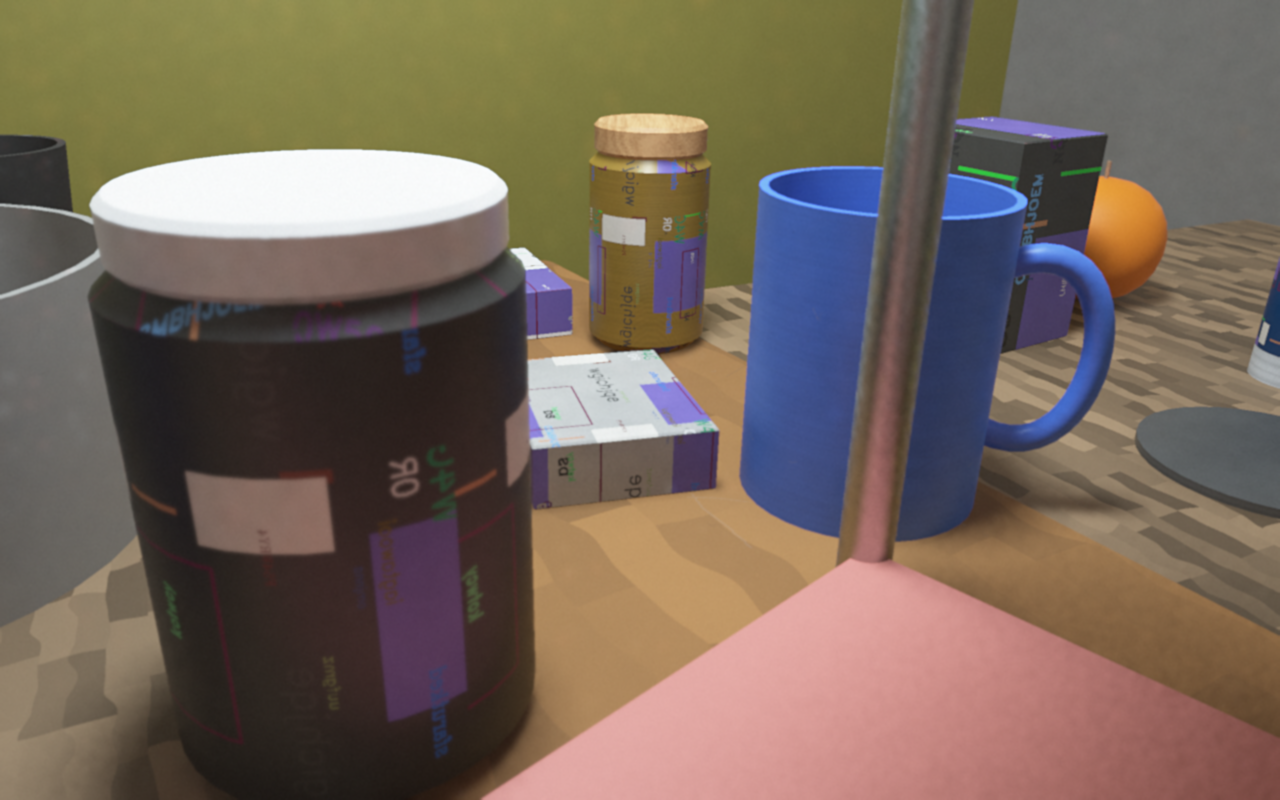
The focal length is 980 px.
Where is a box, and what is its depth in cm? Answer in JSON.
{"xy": [615, 431], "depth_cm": 35.6}
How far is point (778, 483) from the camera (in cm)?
34.8
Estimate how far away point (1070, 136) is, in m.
0.490
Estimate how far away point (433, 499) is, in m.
0.198
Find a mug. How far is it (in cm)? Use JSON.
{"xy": [957, 357], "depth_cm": 31.6}
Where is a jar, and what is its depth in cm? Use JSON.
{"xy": [648, 231], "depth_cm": 47.2}
